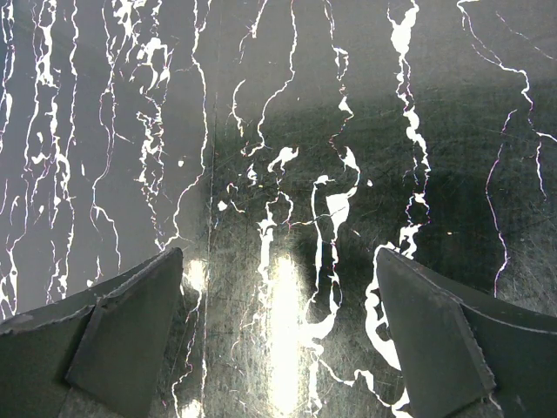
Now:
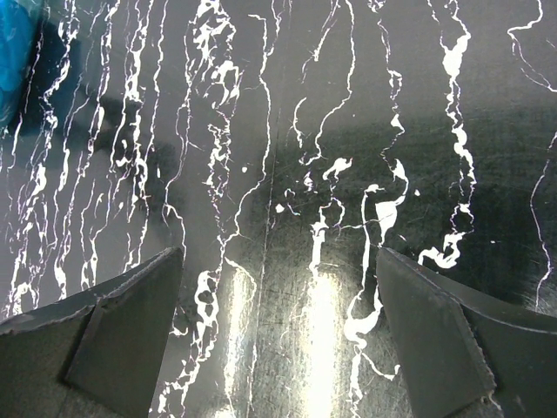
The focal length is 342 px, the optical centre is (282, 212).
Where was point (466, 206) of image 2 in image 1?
[421, 196]
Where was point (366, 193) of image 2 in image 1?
[316, 185]
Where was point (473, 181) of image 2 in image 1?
[428, 168]
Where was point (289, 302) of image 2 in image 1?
[238, 309]
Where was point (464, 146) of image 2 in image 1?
[416, 131]
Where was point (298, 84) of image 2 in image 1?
[235, 65]
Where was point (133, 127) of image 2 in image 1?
[49, 117]
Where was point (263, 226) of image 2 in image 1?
[205, 227]
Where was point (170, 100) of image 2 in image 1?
[90, 85]
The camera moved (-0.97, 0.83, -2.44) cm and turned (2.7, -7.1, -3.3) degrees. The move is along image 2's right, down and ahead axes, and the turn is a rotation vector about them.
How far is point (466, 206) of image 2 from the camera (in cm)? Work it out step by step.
In image 1: (421, 196)
Lens distortion: small
Corrected for the turn = (421, 196) rotated by (-2.7, 7.1, 3.3) degrees = (473, 221)
Shift in y = 221 − 206 = 15 px
Pixels from centre = 221 − 212 = 9 px
Depth = (focal length × move down − pixels from centre × move ahead) / shift = (342 × 0.83 − 9 × (-2.44)) / 15 = (283.86 − (-21.96)) / 15 = 305.82 / 15 = 20.4 cm
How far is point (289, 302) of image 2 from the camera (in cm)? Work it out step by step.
In image 1: (238, 309)
Lens distortion: small
Corrected for the turn = (238, 309) rotated by (-2.7, 7.1, 3.3) degrees = (274, 324)
Shift in y = 324 − 302 = 22 px
Pixels from centre = 324 − 212 = 112 px
Depth = (focal length × move down − pixels from centre × move ahead) / shift = (342 × 0.83 − 112 × (-2.44)) / 22 = (283.86 − (-273.28)) / 22 = 557.14 / 22 = 25.3 cm
